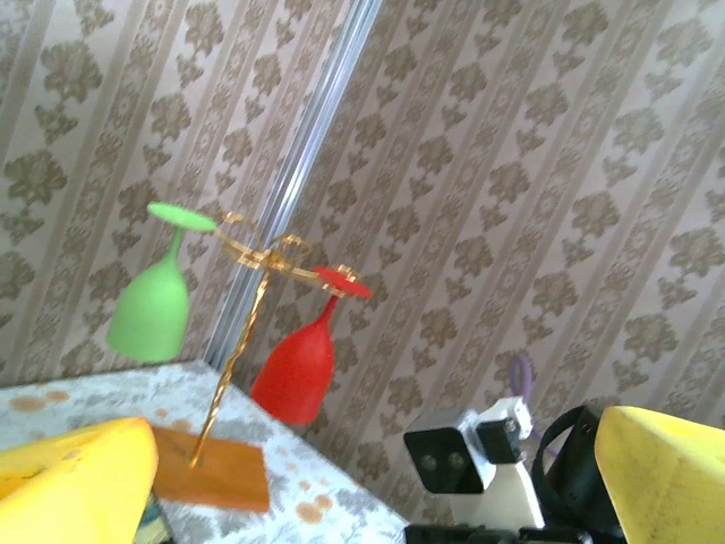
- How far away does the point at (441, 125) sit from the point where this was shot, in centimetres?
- around 78.3 centimetres
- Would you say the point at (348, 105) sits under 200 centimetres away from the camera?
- yes
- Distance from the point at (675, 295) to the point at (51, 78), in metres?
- around 0.847 metres
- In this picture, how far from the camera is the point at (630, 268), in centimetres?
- around 64.3 centimetres
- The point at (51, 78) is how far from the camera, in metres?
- around 0.503 metres
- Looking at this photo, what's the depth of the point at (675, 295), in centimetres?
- around 61.7 centimetres
